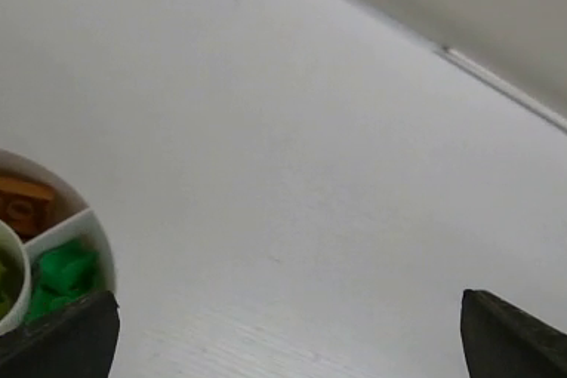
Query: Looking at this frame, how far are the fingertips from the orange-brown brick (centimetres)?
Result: 22 cm in a straight line.
